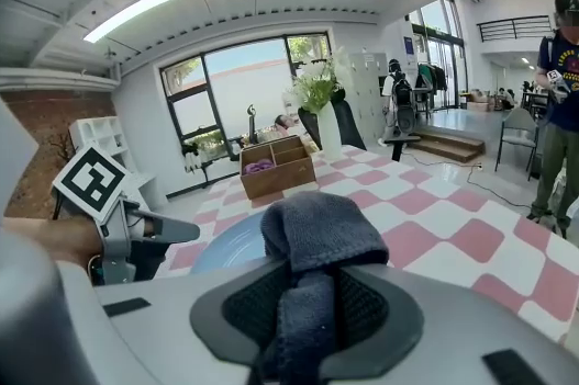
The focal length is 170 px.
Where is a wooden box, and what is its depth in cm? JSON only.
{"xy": [291, 171], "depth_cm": 43.5}
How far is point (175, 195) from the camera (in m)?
2.920
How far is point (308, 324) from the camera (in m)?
0.075
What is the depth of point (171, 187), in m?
2.857
